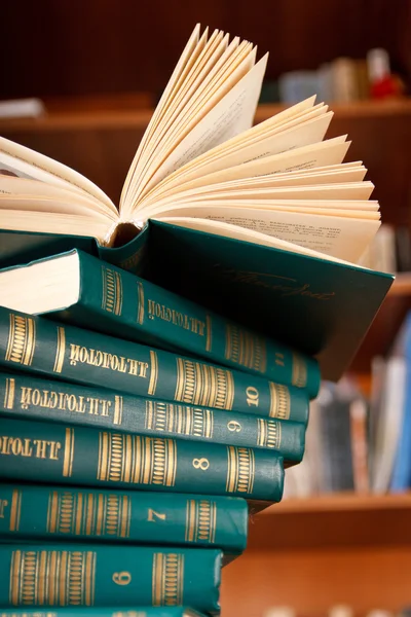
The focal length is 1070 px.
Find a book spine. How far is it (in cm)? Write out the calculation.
Pixel: (181, 326)
Edge pixels: (82, 289), (319, 379)
Apparent size = √((319 - 82)² + (379 - 289)²) = 254 px
True size ≈ 17.5 cm
Distance = focal length × true size / apparent size = 1070 × 17.5 / 254 = 73.7 cm
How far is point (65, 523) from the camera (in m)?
0.666
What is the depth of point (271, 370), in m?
0.794
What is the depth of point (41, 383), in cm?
68.1
